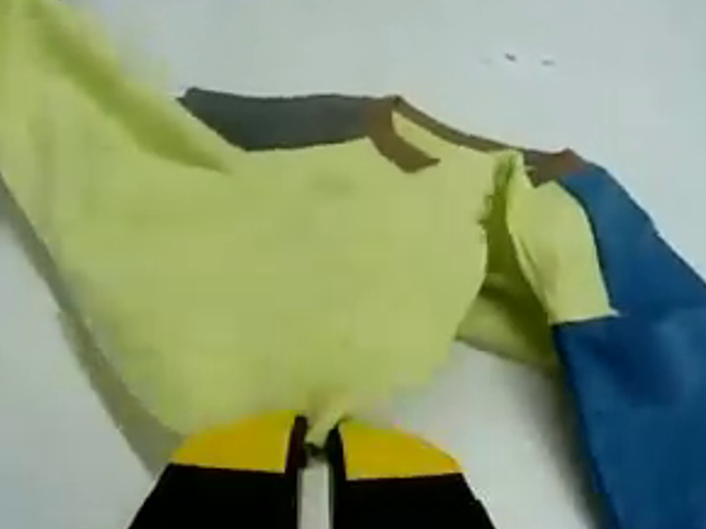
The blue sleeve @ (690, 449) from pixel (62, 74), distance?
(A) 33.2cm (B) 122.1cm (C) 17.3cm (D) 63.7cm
A
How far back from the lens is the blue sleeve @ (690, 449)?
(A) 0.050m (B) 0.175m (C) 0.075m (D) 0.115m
B
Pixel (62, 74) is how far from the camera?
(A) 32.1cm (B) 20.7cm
B
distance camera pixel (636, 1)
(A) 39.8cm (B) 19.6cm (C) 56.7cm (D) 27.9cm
C
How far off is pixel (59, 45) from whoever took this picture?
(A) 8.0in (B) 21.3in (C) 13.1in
A
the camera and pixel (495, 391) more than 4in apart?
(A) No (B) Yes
B
